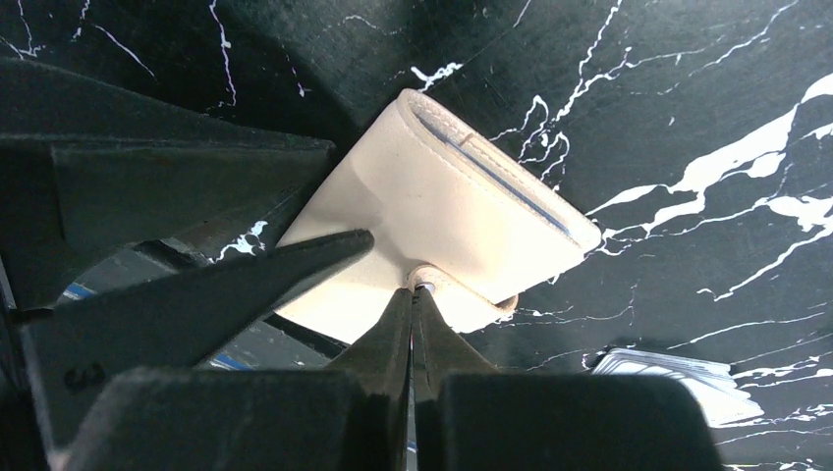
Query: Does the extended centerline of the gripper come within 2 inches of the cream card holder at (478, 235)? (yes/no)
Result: yes
